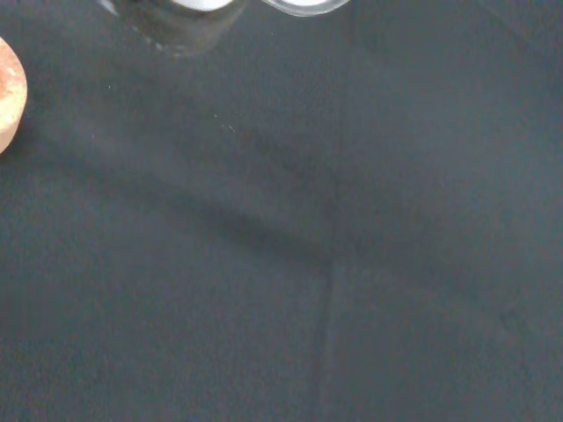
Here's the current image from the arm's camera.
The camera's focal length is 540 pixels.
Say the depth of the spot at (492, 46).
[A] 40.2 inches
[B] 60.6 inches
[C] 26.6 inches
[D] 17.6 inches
[C]
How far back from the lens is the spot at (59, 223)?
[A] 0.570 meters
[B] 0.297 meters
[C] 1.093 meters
[B]
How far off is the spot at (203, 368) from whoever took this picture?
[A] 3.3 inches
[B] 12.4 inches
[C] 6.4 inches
[B]
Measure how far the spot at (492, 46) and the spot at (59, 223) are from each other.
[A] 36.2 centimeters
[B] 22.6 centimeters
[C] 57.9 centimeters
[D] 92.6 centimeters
[C]
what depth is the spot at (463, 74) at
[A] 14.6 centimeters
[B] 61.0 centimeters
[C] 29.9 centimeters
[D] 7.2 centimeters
[B]
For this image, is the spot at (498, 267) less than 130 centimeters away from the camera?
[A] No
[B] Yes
[B]
